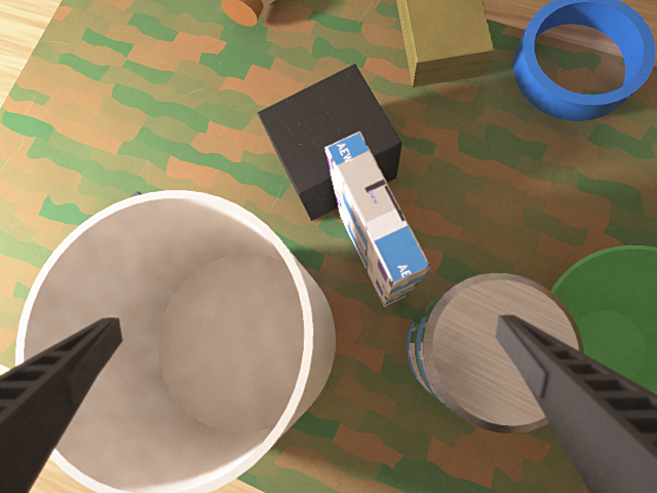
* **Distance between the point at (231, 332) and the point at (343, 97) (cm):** 18.1 cm
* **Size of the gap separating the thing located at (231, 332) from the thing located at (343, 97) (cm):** 3.4 cm
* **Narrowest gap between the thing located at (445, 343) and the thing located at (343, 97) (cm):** 9.4 cm
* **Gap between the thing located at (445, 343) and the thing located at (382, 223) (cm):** 1.3 cm
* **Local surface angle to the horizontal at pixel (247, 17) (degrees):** 90°
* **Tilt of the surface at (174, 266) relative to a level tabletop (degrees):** 90°
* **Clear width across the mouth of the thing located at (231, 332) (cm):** 12.6 cm
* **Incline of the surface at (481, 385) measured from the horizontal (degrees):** 0°
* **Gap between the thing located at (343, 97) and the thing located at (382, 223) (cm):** 0.8 cm
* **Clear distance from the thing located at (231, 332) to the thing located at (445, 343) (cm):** 5.0 cm
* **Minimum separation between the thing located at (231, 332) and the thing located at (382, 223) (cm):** 3.5 cm
